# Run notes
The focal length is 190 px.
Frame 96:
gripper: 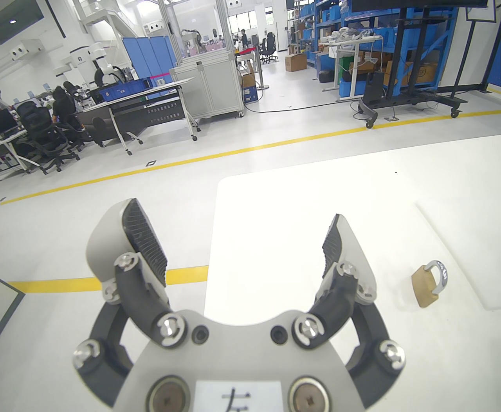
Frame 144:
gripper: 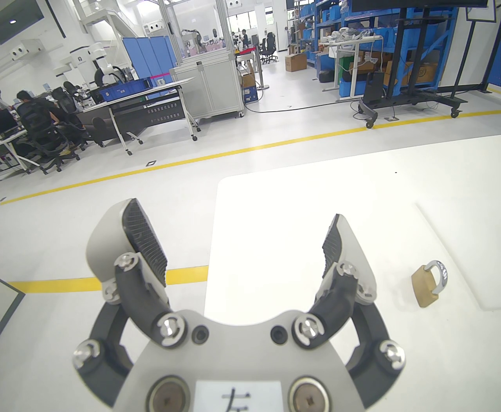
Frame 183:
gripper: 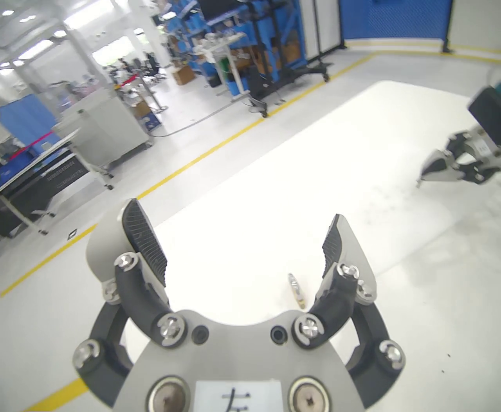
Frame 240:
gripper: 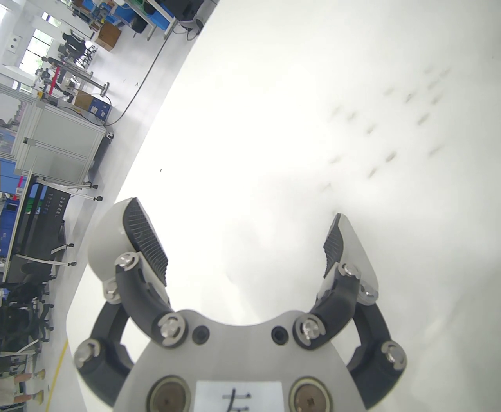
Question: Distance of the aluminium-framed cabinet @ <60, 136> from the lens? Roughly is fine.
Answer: 2.2 m

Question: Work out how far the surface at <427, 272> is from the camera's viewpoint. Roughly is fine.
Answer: 0.1 m

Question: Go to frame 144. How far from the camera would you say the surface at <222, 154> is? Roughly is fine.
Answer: 2.2 m

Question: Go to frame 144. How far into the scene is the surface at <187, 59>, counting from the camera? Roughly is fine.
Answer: 2.7 m

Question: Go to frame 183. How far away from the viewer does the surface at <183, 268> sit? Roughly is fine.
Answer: 0.4 m

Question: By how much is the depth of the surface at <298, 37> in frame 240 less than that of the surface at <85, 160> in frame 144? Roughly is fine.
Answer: 2.9 m

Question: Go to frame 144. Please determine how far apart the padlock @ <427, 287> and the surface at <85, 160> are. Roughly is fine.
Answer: 4.2 m

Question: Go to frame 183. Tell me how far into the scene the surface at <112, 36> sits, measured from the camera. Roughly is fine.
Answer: 5.1 m

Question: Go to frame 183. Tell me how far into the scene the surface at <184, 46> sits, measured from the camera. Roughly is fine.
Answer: 6.0 m

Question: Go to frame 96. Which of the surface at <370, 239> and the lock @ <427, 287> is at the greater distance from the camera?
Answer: the surface at <370, 239>

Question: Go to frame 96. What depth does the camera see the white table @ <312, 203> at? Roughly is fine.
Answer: 0.4 m

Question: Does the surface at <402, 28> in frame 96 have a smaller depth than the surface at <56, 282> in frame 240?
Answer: yep

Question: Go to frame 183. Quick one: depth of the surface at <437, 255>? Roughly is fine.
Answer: 0.3 m

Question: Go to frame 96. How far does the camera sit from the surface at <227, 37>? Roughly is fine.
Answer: 2.5 m

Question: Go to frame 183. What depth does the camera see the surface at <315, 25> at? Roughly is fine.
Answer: 2.4 m

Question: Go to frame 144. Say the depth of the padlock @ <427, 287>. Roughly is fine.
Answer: 0.2 m

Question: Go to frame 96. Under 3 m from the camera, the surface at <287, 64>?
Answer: nope

